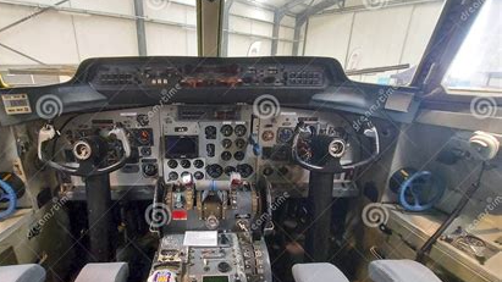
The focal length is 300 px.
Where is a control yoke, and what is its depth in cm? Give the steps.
Pixel: (324, 175)
Edge pixels: (308, 259), (336, 136)
Size in pixels = sqrt((336 - 308)**2 + (259 - 136)**2) = 126 px
True size ~ 48.0 cm
Distance from the camera = focal length * true size / size in pixels = 300 * 48.0 / 126 = 114.3 cm
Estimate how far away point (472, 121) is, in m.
0.961
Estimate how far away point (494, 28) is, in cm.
94.1
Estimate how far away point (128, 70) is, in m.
1.193
